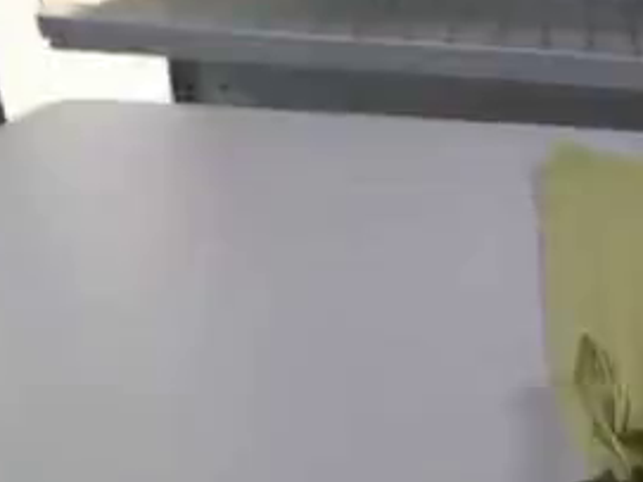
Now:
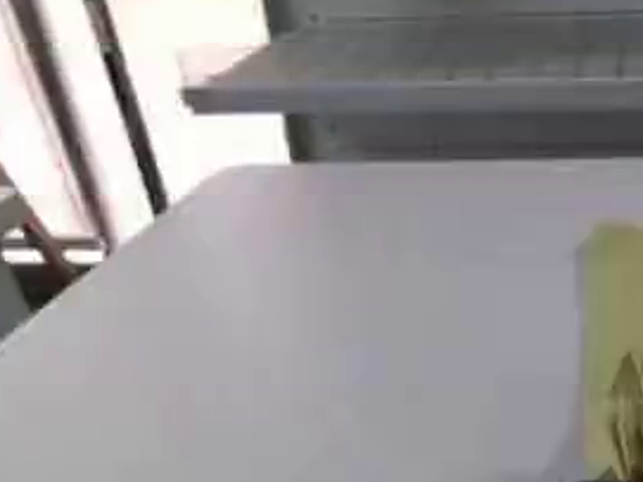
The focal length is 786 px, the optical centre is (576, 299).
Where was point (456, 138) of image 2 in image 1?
[363, 106]
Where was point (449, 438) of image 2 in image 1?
[313, 458]
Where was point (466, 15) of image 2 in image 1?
out of view
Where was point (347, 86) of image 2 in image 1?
[240, 33]
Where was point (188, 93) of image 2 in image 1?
[48, 22]
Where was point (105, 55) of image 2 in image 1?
out of view
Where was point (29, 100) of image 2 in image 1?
out of view
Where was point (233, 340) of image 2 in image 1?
[33, 312]
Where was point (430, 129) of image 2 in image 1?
[335, 93]
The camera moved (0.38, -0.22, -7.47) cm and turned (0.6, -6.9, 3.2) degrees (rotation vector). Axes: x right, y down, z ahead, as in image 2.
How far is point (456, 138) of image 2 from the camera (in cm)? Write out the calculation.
Match in image 1: (363, 106)
Lens distortion: small
With the camera's turn undone = (363, 106) rotated by (-0.6, 6.9, -3.2) degrees = (452, 129)
Disparity in y = 129 - 138 = -9 px, too small to triangulate
Depth by eye ≈ 142.5 cm
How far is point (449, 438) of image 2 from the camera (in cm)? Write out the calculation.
Match in image 1: (313, 458)
Lens distortion: small
With the camera's turn undone = (313, 458) rotated by (-0.6, 6.9, -3.2) degrees = (423, 473)
Disparity in y = 473 - 438 = 35 px
Pixels from centre = 473 - 299 = 174 px
Depth = (focal length · move down - pixels from centre · move ahead) / disparity = (786 · (-0.22) - 174 · (-7.47)) / 35 = (-172.92 - (-1299.78)) / 35 = 1126.86 / 35 = 32.2 cm
